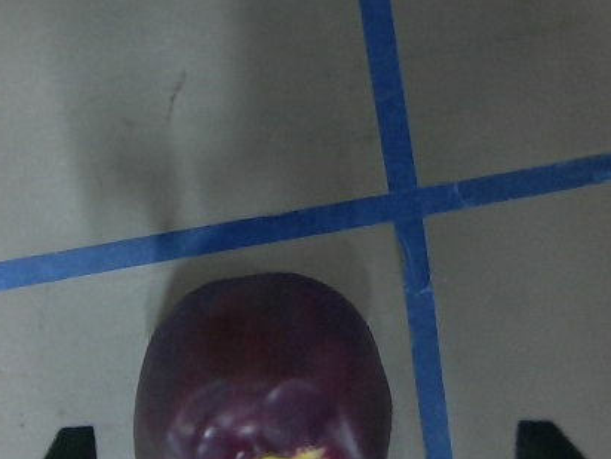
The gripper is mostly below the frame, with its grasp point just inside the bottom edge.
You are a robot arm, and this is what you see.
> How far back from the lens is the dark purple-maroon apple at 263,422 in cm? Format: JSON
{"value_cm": 16.8}
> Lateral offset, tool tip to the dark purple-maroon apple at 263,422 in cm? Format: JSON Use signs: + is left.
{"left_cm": 0.9}
